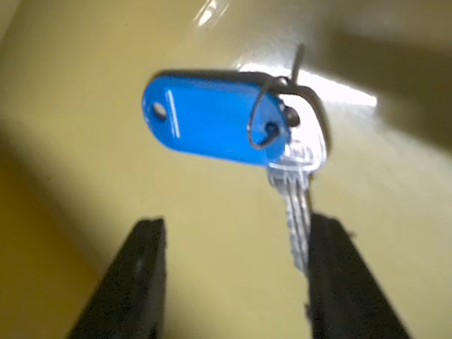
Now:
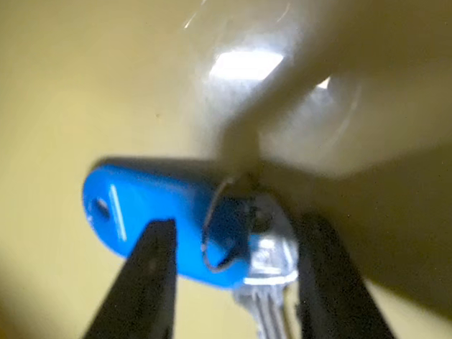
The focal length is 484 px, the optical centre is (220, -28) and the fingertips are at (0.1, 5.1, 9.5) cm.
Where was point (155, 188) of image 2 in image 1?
[206, 90]
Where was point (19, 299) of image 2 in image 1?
[79, 200]
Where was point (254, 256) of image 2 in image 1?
[286, 147]
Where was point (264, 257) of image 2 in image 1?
[294, 148]
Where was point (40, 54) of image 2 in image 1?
out of view
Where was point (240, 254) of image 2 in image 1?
[277, 138]
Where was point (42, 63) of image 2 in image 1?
out of view
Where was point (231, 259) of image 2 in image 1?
[270, 140]
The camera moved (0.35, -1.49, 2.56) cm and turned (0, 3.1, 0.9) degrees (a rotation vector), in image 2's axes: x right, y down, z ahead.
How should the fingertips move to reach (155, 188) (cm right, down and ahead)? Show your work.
Same point in image 1: (206, 90)
Lens distortion: small
With the camera's turn undone = (206, 90) rotated by (0, -3.1, -0.9) degrees = (182, 91)
Parallax in y = 91 - 188 = -97 px
Pixels from centre = 91 - (-28) = 119 px
Depth = (focal length * move down - pixels from centre * move ahead) / parallax = (484 * (-1.49) - 119 * 2.56) / (-97) = (-721.16 - 304.64) / (-97) = -1025.8 / (-97) = 10.6 cm
Right of the camera ≈ -1.4 cm
Down from the camera ≈ 4.4 cm
From the fingertips = (right, down, depth) - fingertips = (-1.4, 4.4, 10.6) - (0.1, 5.1, 9.5) = (-1.5, -0.7, 1.1) cm
Is that point where the fingertips would close? maybe
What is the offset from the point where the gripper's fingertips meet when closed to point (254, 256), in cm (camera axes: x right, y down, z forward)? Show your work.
Same point in image 1: (286, 147)
Lens distortion: small
With the camera's turn undone = (286, 147) rotated by (0, -3.1, -0.9) degrees = (262, 145)
Parallax in y = 145 - 256 = -111 px
Pixels from centre = 145 - (-28) = 173 px
Depth = (focal length * move down - pixels from centre * move ahead) / parallax = (484 * (-1.49) - 173 * 2.56) / (-111) = (-721.16 - 442.88) / (-111) = -1164.04 / (-111) = 10.5 cm
Right of the camera ≈ 0.7 cm
Down from the camera ≈ 5.8 cm
From the fingertips = (right, down, depth) - fingertips = (0.7, 5.8, 10.5) - (0.1, 5.1, 9.5) = (0.6, 0.7, 1.0) cm
Is that point where the fingertips would close? maybe
